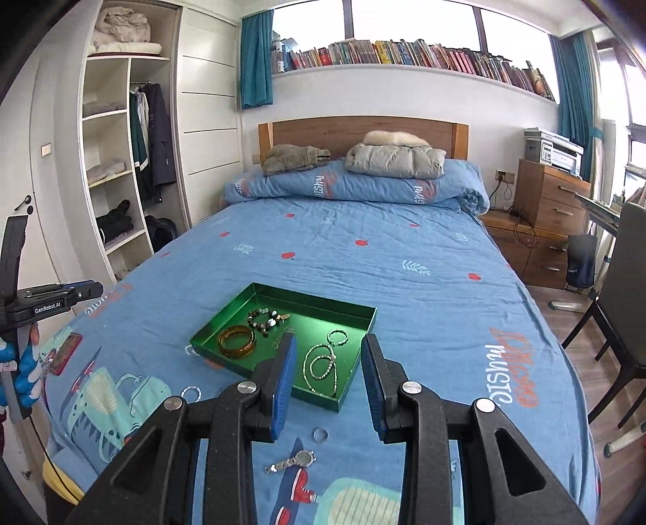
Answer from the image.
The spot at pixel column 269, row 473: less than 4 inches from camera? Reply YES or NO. NO.
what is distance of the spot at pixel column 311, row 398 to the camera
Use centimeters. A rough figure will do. 33
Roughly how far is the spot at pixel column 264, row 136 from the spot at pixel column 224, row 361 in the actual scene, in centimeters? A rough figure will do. 185
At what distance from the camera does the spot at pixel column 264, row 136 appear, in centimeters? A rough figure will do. 171
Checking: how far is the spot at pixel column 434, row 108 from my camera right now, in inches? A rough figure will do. 53
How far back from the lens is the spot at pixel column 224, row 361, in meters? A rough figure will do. 0.38
